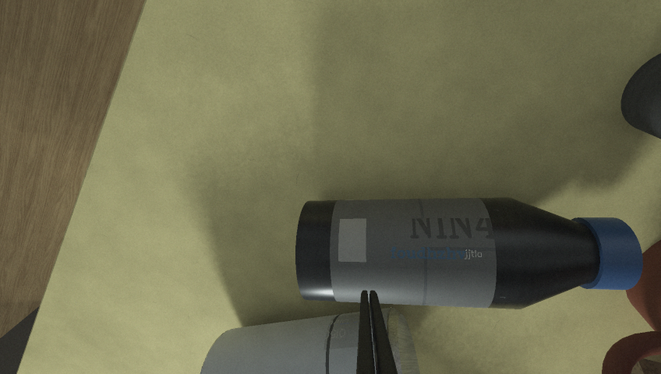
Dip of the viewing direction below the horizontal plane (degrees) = 61 degrees
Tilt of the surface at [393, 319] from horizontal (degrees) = 76 degrees
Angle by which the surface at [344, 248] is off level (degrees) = 38 degrees
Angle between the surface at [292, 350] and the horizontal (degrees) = 80 degrees
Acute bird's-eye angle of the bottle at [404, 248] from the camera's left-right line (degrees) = 6 degrees
